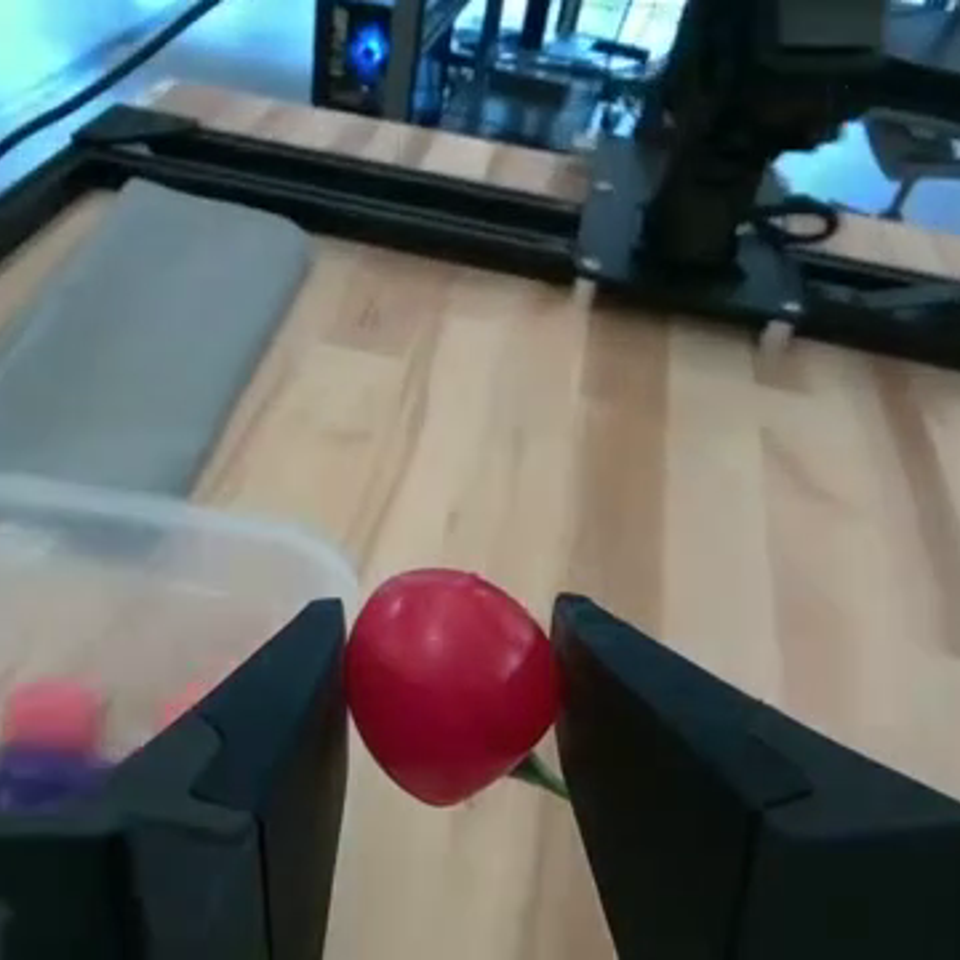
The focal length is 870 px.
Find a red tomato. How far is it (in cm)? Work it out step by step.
Pixel: (449, 652)
Endpoints: (368, 603), (521, 755)
Apparent size = sqrt((521 - 368)**2 + (755 - 603)**2) = 216 px
Physical size ~ 2.3 cm
Depth = focal length * physical size / apparent size = 870 * 2.3 / 216 = 9.3 cm
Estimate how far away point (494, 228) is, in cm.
51.6
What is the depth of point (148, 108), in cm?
60.6
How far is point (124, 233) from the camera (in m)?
0.449
